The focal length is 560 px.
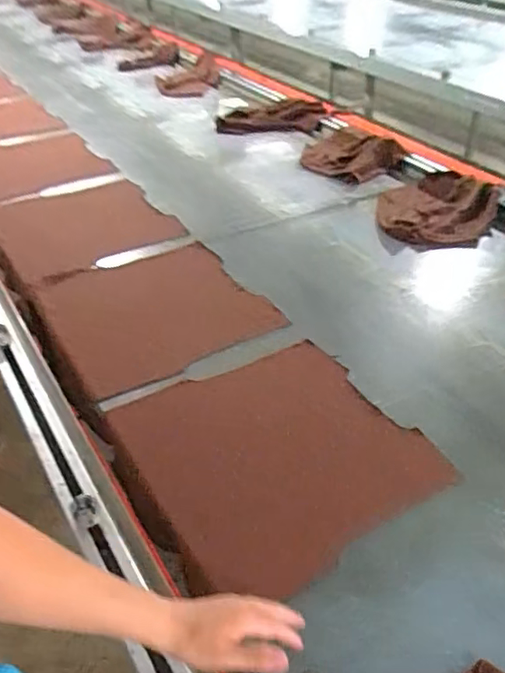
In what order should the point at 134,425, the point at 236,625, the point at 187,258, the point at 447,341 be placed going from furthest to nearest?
the point at 187,258 → the point at 447,341 → the point at 134,425 → the point at 236,625

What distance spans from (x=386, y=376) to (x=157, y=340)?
553mm

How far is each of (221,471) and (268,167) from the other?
1435 millimetres

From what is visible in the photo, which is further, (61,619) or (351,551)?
(351,551)

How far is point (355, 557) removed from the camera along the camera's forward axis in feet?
2.369

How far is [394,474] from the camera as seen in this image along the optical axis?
0.846m

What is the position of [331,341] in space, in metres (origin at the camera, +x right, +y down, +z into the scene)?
(0.163, 0.018, 1.160)

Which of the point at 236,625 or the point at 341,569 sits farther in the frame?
the point at 341,569

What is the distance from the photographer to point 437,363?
1080mm

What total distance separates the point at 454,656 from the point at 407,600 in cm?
9.0

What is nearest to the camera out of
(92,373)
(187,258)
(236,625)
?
(236,625)

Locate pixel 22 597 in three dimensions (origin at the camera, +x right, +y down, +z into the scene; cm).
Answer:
(-20.1, 22.5, 45.8)

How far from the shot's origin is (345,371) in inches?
42.58

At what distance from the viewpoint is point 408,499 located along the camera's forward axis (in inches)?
31.81

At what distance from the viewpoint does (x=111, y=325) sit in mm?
1361

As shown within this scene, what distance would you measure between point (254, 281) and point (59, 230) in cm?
60.5

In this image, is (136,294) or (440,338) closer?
(440,338)

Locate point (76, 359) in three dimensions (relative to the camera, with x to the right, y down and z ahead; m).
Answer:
(-0.390, 0.061, 1.301)

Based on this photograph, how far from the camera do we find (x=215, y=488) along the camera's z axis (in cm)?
92.3

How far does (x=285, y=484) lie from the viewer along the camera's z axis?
90.0cm

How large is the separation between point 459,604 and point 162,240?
4.046 ft

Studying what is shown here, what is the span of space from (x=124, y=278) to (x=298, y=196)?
73.4 cm

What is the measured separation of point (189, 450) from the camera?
38.19 inches
